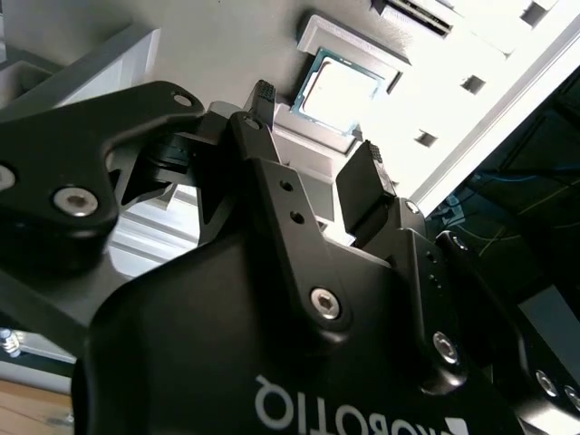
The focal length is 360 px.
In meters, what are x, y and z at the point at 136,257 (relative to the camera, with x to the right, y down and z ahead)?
(-0.131, 0.036, 0.311)

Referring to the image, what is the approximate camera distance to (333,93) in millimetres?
187

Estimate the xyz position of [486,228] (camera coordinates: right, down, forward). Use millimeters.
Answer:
(724, 46, 1303)

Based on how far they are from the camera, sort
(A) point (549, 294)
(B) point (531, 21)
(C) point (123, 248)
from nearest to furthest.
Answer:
(B) point (531, 21)
(C) point (123, 248)
(A) point (549, 294)

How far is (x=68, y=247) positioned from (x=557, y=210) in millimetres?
1535

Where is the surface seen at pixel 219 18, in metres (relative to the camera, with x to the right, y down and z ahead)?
(-0.034, -0.099, 0.178)

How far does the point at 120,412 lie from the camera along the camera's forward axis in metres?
0.05

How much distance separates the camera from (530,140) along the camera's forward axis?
3.539 ft

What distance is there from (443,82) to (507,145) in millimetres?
1077

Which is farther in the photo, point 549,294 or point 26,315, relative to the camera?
point 549,294

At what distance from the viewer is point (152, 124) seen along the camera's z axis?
93mm

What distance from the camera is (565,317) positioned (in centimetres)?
131.0

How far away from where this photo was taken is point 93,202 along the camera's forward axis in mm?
67

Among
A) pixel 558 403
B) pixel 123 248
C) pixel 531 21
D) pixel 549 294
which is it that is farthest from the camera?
pixel 549 294

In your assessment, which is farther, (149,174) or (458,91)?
(458,91)

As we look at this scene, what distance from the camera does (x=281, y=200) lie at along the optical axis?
0.09 metres

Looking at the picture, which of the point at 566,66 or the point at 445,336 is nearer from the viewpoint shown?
the point at 445,336

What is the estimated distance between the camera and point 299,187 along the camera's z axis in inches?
3.85

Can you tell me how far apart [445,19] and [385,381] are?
152mm

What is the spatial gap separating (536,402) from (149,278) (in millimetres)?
93

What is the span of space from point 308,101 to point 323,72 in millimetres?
16

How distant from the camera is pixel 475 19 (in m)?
0.18

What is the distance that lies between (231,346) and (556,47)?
224 millimetres
